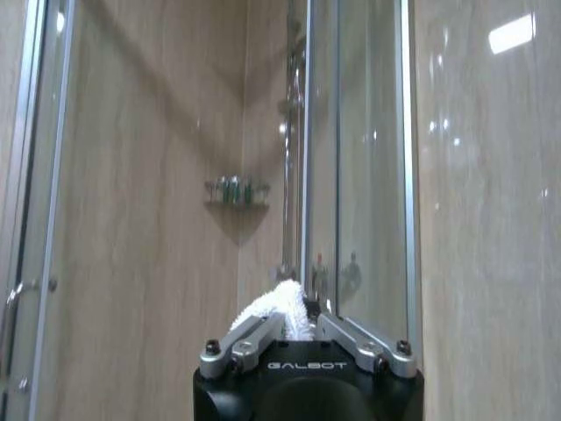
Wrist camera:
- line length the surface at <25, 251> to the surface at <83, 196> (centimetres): 20
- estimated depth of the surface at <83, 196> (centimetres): 98
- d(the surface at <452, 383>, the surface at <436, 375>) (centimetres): 4
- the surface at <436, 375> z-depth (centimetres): 77
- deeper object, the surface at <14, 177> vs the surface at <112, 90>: surface at <112, 90>
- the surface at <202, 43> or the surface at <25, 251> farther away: surface at <202, 43>
